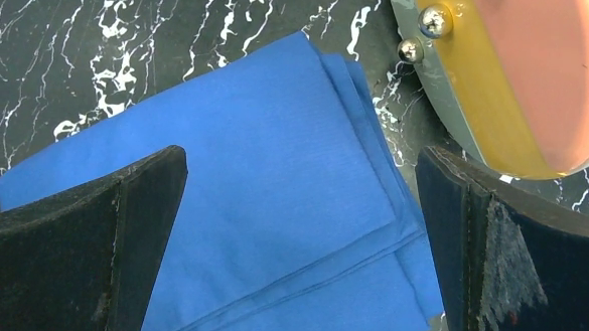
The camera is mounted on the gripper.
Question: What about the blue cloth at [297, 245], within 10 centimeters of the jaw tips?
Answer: No.

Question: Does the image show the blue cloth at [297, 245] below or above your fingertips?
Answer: Below.

